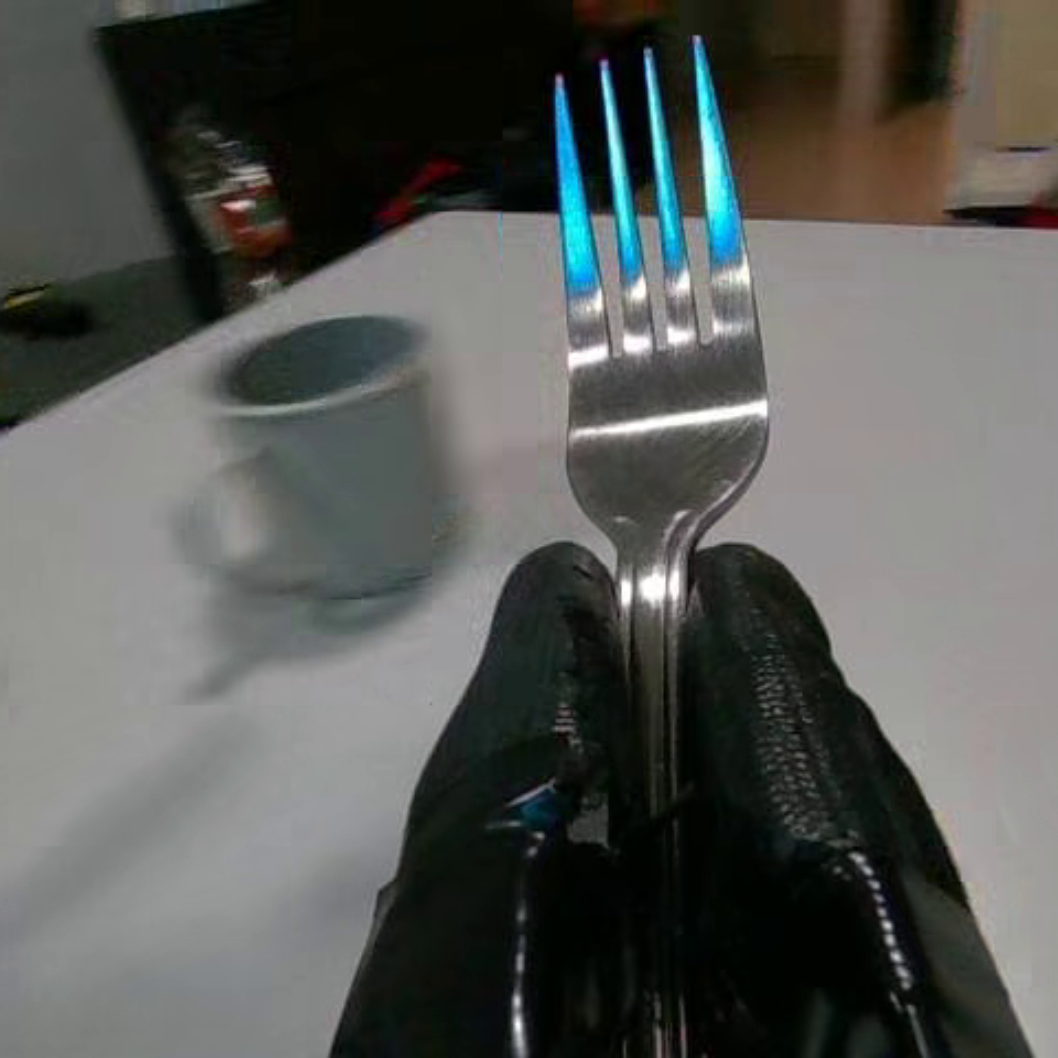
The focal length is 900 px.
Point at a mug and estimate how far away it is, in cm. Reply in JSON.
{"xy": [325, 508], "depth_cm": 29.6}
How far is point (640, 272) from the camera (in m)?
0.12
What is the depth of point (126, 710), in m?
0.30
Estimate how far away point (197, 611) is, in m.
0.34
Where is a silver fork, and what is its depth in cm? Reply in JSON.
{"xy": [668, 417], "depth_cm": 11.5}
